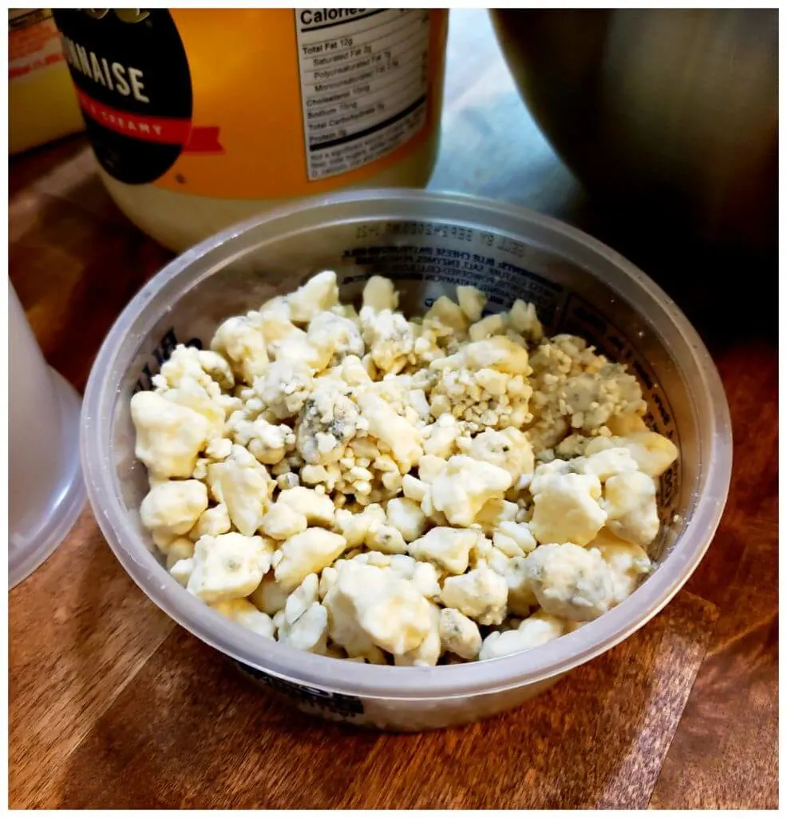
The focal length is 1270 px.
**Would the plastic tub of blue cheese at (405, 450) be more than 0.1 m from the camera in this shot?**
Yes.

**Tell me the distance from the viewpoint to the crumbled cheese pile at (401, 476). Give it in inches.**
It's 9 in away.

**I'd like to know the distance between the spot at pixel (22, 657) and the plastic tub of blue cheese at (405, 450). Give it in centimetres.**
Around 8 cm, point to point.

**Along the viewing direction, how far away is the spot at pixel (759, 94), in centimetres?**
Close to 23 cm.

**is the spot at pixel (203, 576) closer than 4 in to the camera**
No.

